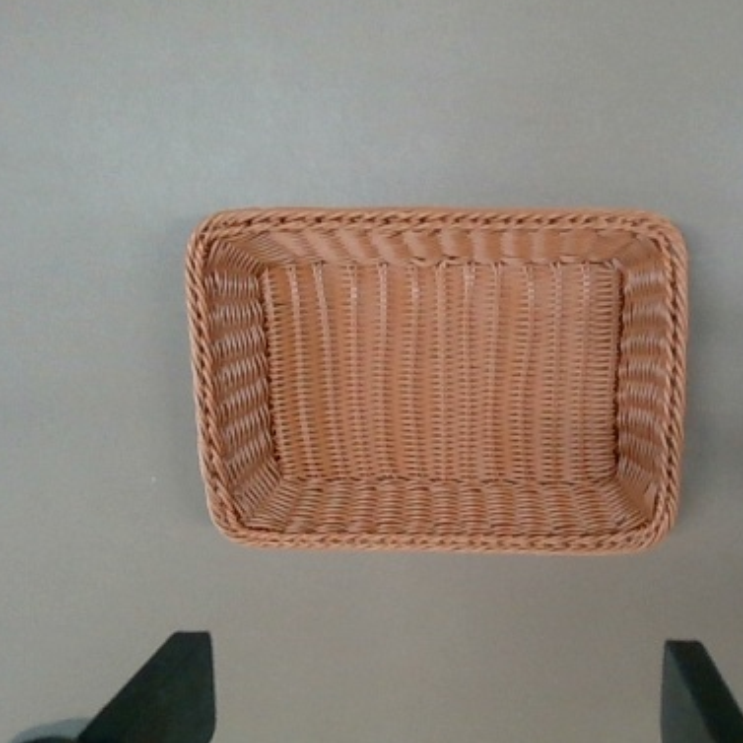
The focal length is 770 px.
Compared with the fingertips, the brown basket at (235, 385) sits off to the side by 17.8 cm left.
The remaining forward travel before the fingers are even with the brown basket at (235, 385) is 40.8 cm.
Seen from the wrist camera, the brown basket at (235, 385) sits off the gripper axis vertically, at 3.2 cm up.
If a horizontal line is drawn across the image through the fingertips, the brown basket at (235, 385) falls above it.
